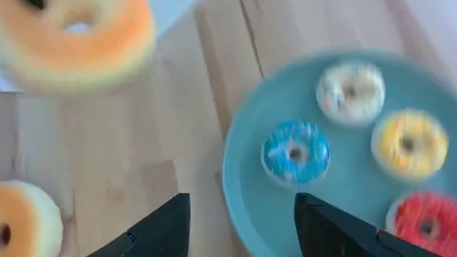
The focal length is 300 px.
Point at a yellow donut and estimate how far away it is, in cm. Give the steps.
Position in the image: (409, 137)
Opposite edges: (385, 120), (436, 171)
Size in pixels = sqrt((436 - 385)**2 + (171 - 120)**2) = 72 px
Physical size ~ 4.8 cm
Depth = focal length * physical size / size in pixels = 300 * 4.8 / 72 = 20.0 cm
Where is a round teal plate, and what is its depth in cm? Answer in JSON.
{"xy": [356, 187], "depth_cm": 21.9}
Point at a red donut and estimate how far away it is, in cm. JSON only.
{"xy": [429, 224], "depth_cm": 19.5}
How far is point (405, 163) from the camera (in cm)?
20.4
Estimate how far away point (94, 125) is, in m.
0.258
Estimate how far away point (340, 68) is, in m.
0.227
